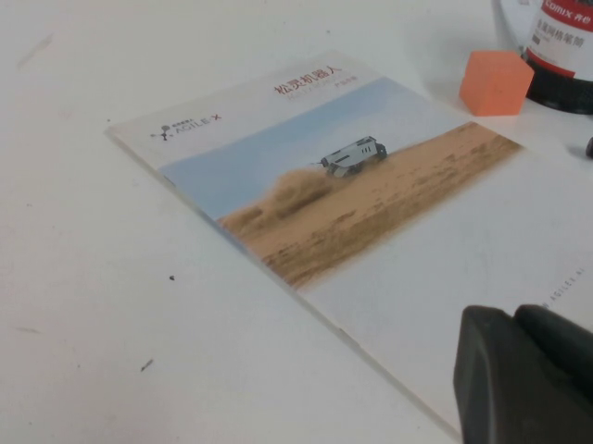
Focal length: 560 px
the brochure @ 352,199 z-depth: 35.2 centimeters
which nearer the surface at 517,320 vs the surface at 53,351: The surface at 517,320
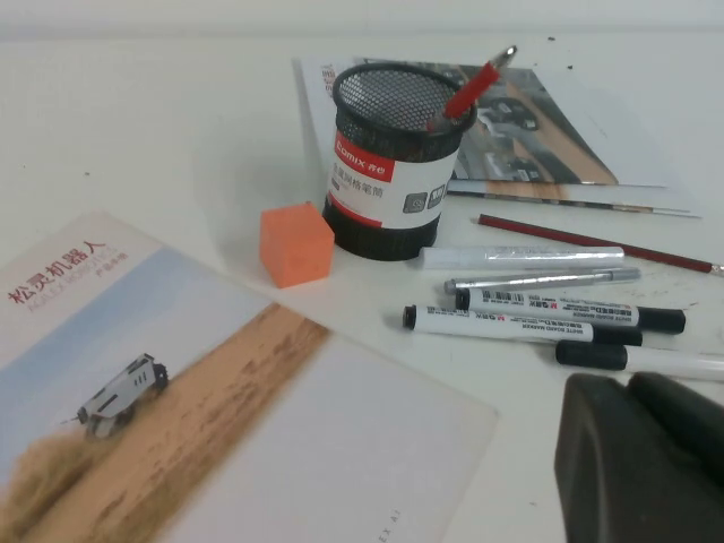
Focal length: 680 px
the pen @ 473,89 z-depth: 40.5 centimeters
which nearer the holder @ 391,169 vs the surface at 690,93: The holder @ 391,169
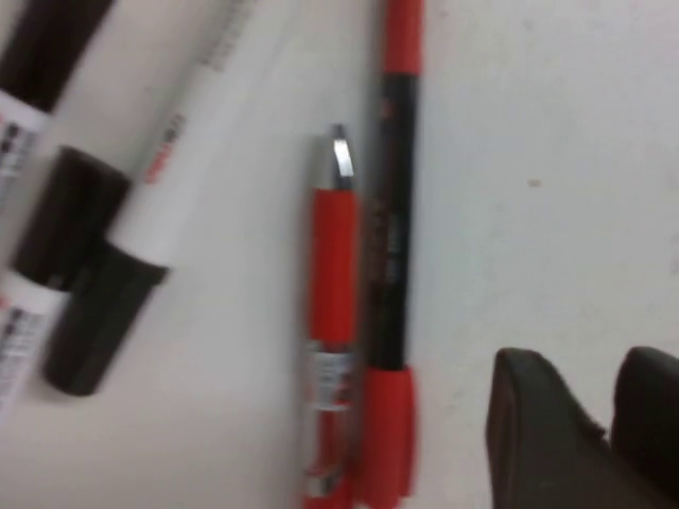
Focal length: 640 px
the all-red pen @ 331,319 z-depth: 15.7 centimeters
